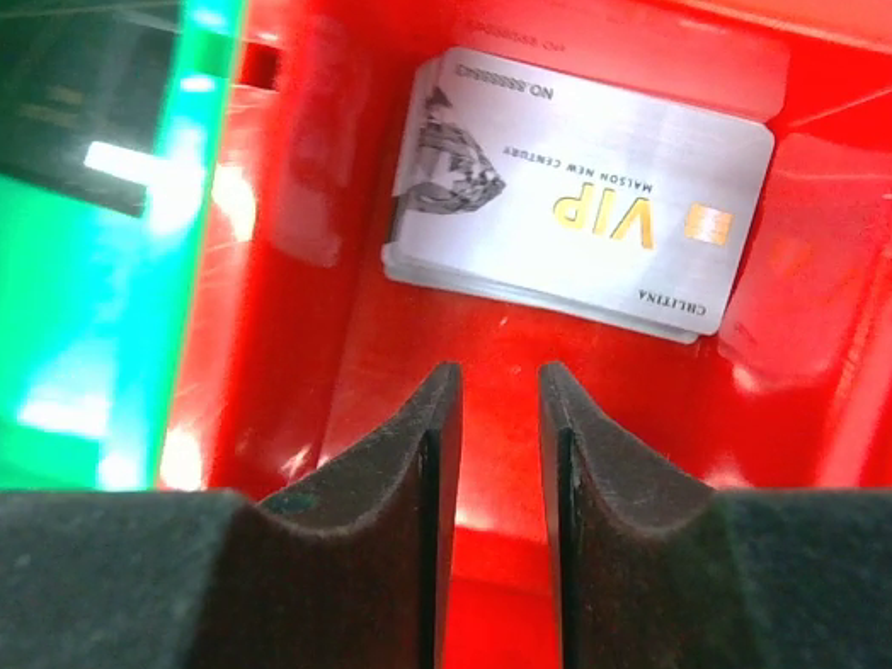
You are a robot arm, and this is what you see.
Input: Which sideways direction should the gripper take to stay clear of the black card at (82, 41)?
Output: right
Input: is the gripper more than 0.8 cm off target relative to the pale credit card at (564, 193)?
Output: yes
Input: To get the pale credit card at (564, 193) onto the black card at (82, 41), is the required image direction down or up?
Output: up
